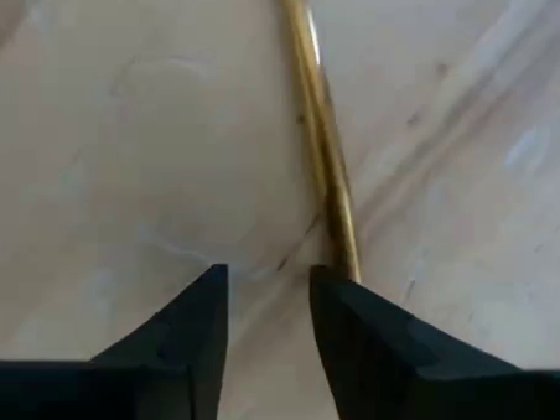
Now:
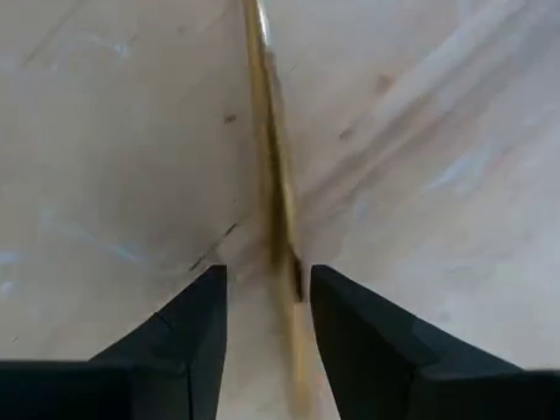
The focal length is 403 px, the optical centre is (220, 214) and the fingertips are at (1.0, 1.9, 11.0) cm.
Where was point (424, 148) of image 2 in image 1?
[489, 128]
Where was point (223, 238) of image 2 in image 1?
[304, 238]
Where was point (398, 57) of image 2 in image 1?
[452, 44]
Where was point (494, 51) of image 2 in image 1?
[544, 27]
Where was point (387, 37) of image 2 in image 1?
[438, 28]
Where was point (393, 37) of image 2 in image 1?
[444, 27]
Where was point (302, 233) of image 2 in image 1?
[373, 230]
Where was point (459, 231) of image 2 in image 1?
[533, 210]
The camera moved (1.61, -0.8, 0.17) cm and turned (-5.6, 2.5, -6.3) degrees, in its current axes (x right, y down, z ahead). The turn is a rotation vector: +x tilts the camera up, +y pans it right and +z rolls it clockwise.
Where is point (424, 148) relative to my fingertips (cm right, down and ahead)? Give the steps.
Match in image 1: (489, 128)
Lens distortion: small
With the camera's turn undone = (489, 128) rotated by (5.6, -2.5, 6.3) degrees = (480, 118)
Shift in x = 480 − 424 = 56 px
Pixels from centre = 480 − 220 = 260 px
Depth = (focal length × move right − pixels from centre × move ahead) ÷ shift = (403 × 1.61 − 260 × 0.17) ÷ 56 = (648.83 − 44.2) ÷ 56 = 604.63 ÷ 56 = 10.8 cm
Right of the camera = (x − centre x) × depth ÷ focal length = (424 − 220) × 10.8 ÷ 403 = 5.5 cm
Down from the camera = (y − centre y) × depth ÷ focal length = (148 − 214) × 10.8 ÷ 403 = -1.8 cm
From the fingertips = (right, down, depth) − fingertips = (5.5, -1.8, 10.8) − (1.0, 1.9, 11.0) = (4.5, -3.7, -0.2) cm
Would closing now pinch that exact spot? no
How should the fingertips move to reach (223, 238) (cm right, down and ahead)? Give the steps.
Match in image 1: (304, 238)
Lens distortion: small
With the camera's turn undone = (304, 238) rotated by (5.6, -2.5, 6.3) degrees = (285, 207)
Shift in x = 285 − 223 = 62 px
Pixels from centre = 285 − 220 = 65 px
Depth = (focal length × move right − pixels from centre × move ahead) ÷ shift = (403 × 1.61 − 65 × 0.17) ÷ 62 = (648.83 − 11.05) ÷ 62 = 637.78 ÷ 62 = 10.3 cm
Right of the camera = (x − centre x) × depth ÷ focal length = (223 − 220) × 10.3 ÷ 403 = 0.1 cm
Down from the camera = (y − centre y) × depth ÷ focal length = (238 − 214) × 10.3 ÷ 403 = 0.6 cm
From the fingertips = (right, down, depth) − fingertips = (0.1, 0.6, 10.3) − (1.0, 1.9, 11.0) = (-0.9, -1.3, -0.7) cm
Would closing now pinch that exact spot? maybe
